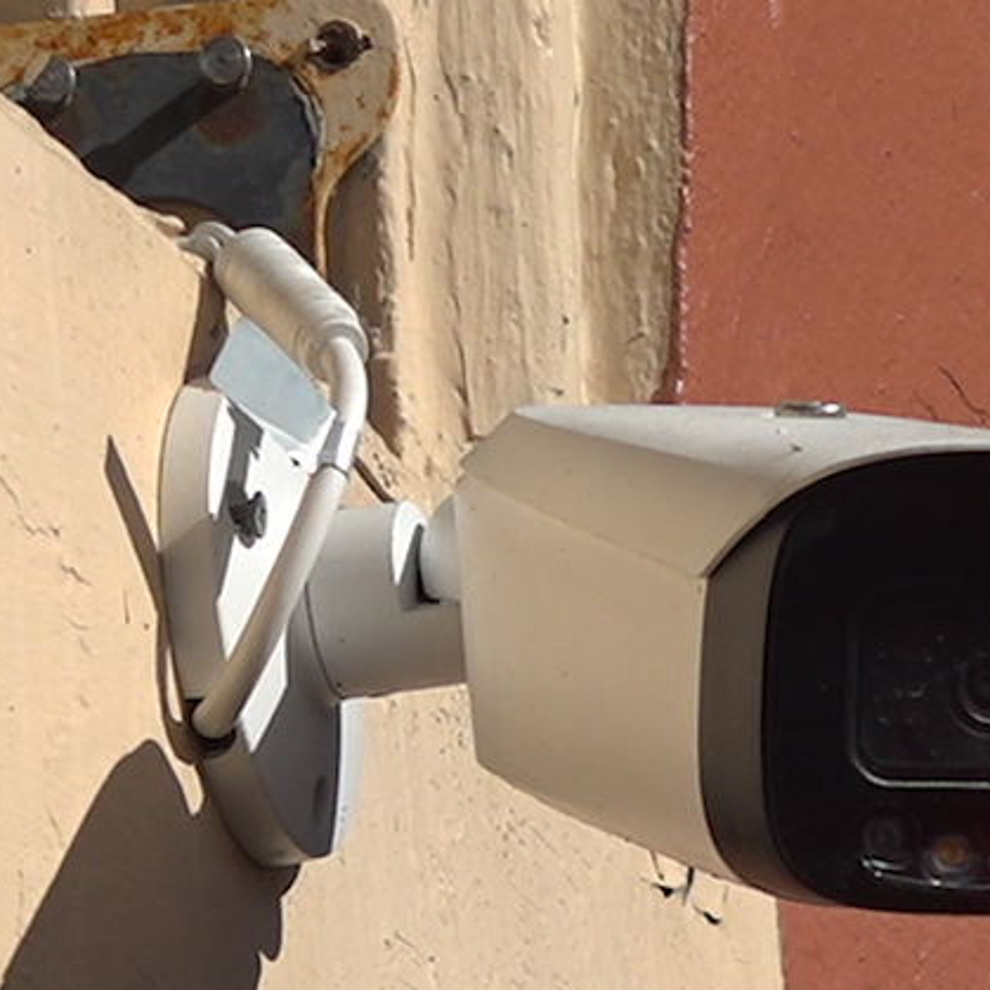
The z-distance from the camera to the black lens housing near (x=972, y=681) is 32 in.
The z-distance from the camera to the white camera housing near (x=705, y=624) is 32 in.
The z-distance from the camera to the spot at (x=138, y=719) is 35 in.
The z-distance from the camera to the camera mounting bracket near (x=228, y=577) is 36 in.
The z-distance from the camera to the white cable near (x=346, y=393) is 36 in.
